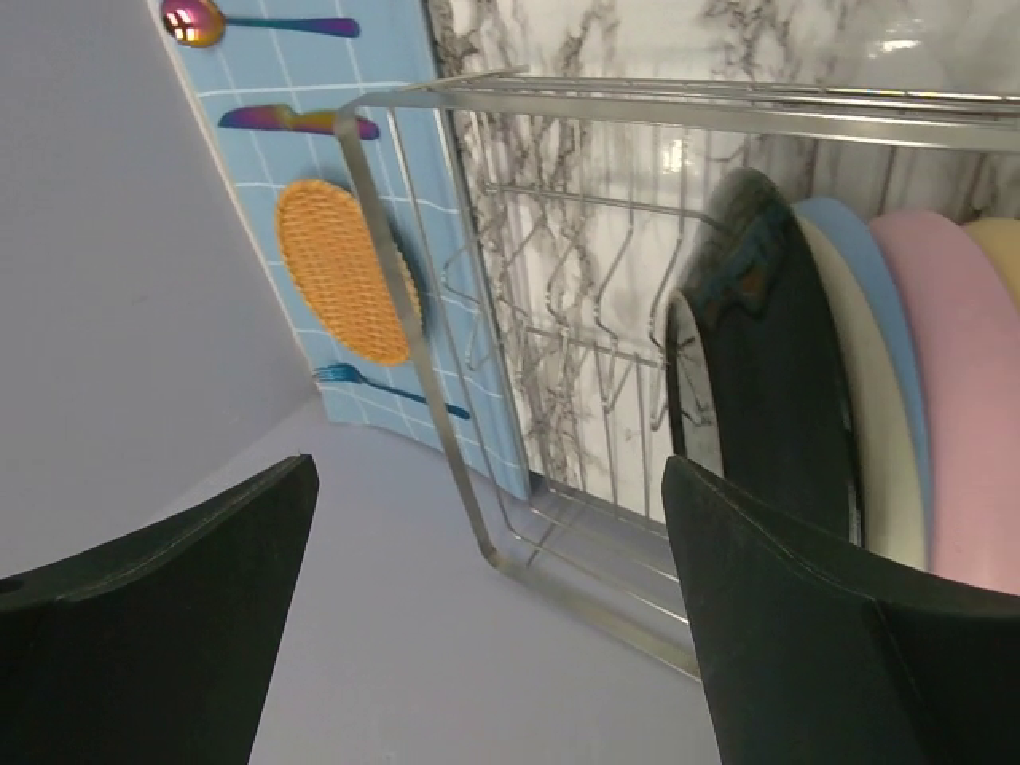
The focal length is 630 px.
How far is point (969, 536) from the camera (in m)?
0.165
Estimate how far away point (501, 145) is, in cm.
39.5
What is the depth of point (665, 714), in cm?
44.6
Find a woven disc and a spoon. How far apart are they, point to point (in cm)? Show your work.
Woven disc: at (324, 238), depth ≈ 55.3 cm
Spoon: at (203, 32), depth ≈ 48.6 cm
Difference in the image plane ≈ 16.6 cm
Depth difference = 55.3 − 48.6 = 6.7 cm
Total distance = √(difference in the image plane² + depth difference²) = √(16.6² + 6.7²) = 17.9 cm
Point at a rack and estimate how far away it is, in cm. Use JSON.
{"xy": [564, 207], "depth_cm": 39.2}
